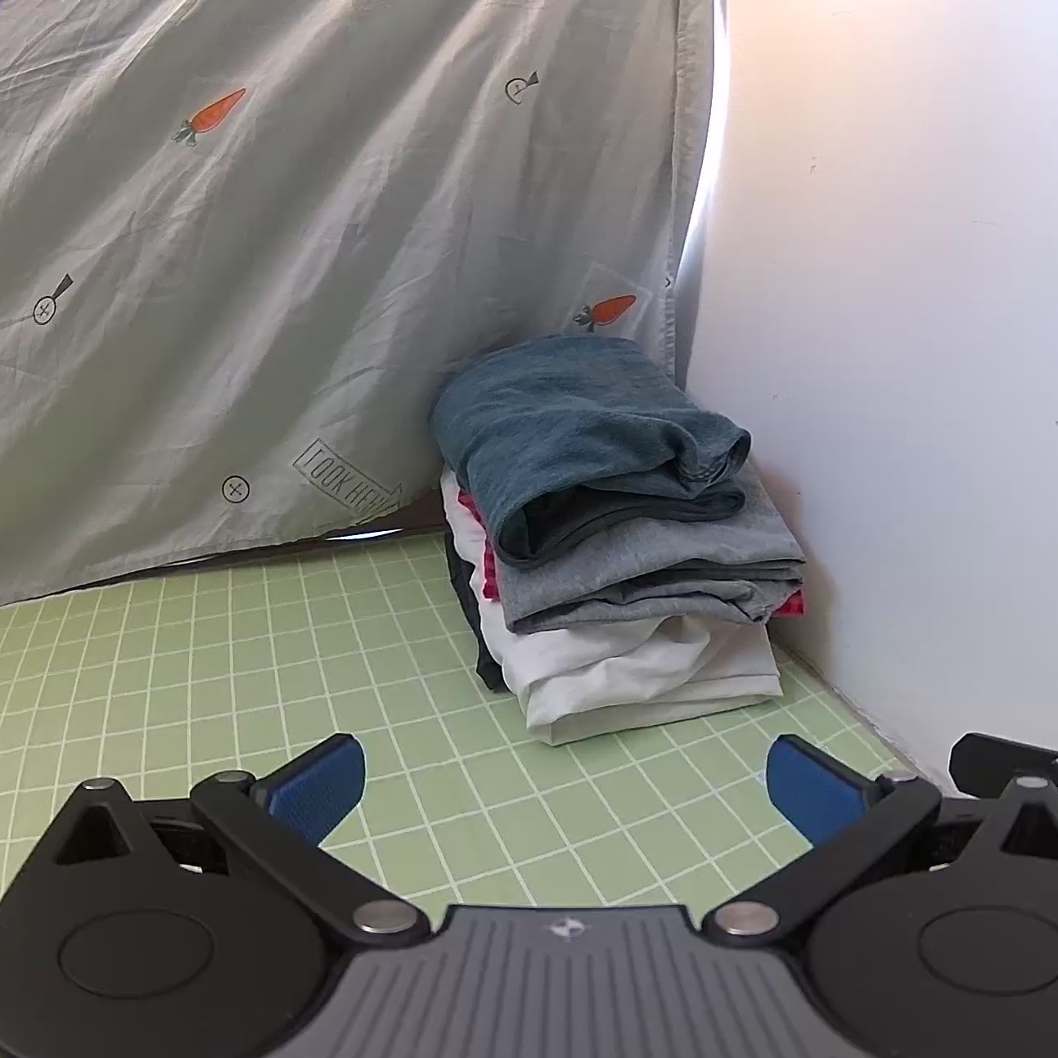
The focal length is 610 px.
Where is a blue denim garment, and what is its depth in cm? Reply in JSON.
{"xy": [568, 437], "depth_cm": 40.4}
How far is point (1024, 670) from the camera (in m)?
0.342
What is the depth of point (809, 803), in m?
0.110
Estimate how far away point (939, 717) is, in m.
0.415
